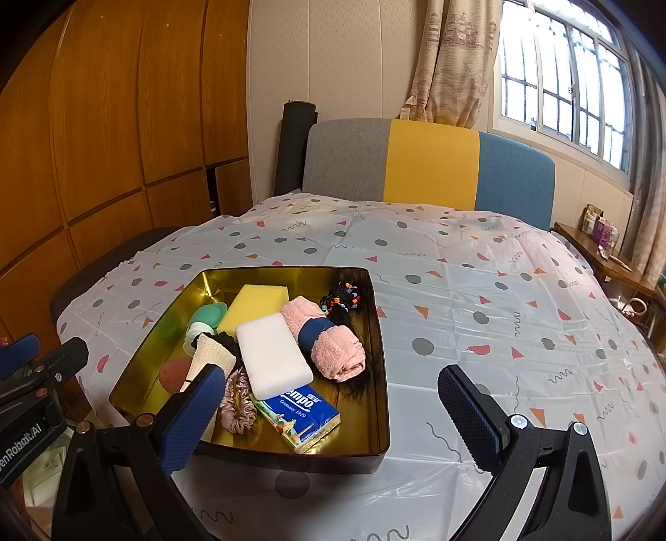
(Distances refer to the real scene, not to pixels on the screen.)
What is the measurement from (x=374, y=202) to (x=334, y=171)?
232 mm

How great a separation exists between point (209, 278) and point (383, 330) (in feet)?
0.96

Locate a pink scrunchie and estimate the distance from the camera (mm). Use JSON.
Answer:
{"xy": [237, 402], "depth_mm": 225}

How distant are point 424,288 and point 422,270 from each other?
0.227 feet

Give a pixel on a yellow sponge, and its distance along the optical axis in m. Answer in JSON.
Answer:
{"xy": [254, 306], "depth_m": 0.325}

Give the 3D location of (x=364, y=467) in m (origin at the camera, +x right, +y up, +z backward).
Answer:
(0.026, -0.141, -0.168)

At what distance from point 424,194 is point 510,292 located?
63.1cm

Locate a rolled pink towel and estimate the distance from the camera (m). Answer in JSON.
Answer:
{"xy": [329, 337], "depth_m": 0.257}

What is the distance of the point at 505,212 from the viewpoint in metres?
0.81

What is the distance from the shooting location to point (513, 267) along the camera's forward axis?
0.50 m

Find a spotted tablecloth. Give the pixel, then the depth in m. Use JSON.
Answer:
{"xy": [500, 316], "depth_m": 0.367}

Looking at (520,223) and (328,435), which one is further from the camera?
(520,223)

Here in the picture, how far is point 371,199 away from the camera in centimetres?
100.7

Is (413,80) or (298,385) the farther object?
(413,80)

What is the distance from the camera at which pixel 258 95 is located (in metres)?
1.15

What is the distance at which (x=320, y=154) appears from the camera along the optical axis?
3.354 feet

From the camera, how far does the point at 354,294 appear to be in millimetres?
369

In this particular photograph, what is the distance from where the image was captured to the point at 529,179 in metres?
0.73

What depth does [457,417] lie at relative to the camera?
8.3 centimetres

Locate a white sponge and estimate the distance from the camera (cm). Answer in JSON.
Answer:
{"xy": [273, 354], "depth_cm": 23.8}

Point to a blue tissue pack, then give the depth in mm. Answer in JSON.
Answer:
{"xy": [304, 412], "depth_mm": 205}

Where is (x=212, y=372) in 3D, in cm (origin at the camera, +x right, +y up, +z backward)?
(-4.9, -3.4, -9.4)
